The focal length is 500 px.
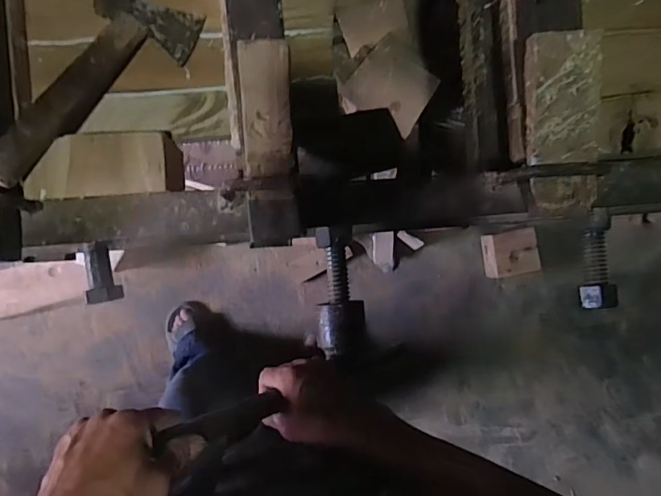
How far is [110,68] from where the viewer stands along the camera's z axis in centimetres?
58.1

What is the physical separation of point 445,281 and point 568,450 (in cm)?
56.5

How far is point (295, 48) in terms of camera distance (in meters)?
0.623

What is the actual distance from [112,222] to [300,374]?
27.7 centimetres

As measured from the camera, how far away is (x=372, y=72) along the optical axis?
3.727ft

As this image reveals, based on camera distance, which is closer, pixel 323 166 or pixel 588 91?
pixel 588 91

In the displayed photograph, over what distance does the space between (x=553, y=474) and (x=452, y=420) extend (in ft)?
1.021

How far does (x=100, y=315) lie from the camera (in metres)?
1.327

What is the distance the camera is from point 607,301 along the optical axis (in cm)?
65.2

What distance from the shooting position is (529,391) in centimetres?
137.6

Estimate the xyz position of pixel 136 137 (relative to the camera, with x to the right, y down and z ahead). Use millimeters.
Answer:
(-214, -122, 554)

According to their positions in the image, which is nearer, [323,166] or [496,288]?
[323,166]

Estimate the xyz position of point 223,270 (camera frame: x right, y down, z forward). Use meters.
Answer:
(-0.285, 0.059, 1.333)

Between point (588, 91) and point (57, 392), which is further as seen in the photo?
point (57, 392)

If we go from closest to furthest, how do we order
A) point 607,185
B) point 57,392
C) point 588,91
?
point 588,91
point 607,185
point 57,392

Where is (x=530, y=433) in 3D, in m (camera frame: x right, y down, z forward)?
(0.555, 0.514, 1.387)

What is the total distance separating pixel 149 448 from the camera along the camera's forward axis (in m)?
0.402

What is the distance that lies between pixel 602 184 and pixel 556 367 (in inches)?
35.69

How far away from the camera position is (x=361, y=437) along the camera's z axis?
0.482 metres

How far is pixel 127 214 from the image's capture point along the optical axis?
0.575m

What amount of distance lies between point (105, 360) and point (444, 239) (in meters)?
0.968

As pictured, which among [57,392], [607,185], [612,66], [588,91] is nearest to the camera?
[588,91]

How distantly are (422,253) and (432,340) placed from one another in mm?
253
